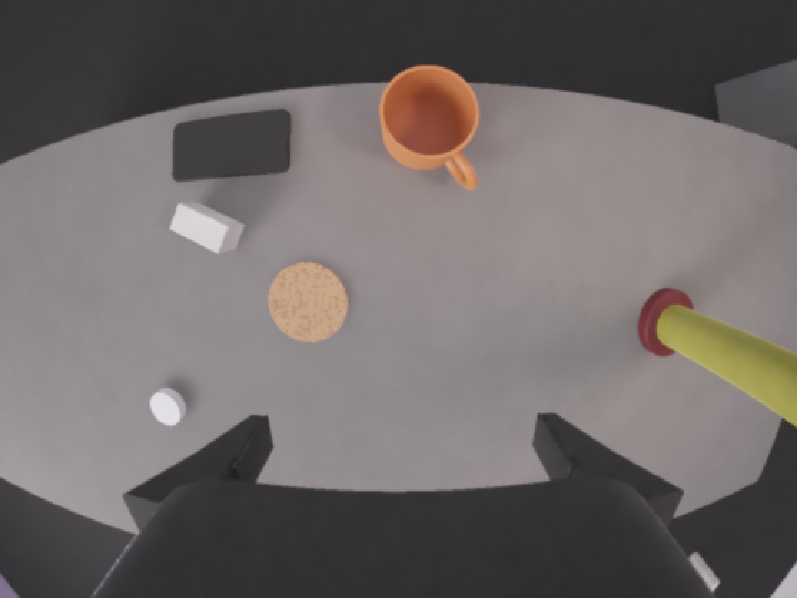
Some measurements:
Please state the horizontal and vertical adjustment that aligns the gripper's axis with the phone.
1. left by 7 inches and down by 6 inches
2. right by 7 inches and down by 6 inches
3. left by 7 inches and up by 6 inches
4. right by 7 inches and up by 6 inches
3. left by 7 inches and up by 6 inches
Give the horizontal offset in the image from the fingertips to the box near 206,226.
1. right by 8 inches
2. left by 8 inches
2. left by 8 inches
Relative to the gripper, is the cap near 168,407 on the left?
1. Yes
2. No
1. Yes
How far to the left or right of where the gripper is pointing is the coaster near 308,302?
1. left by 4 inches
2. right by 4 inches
1. left by 4 inches
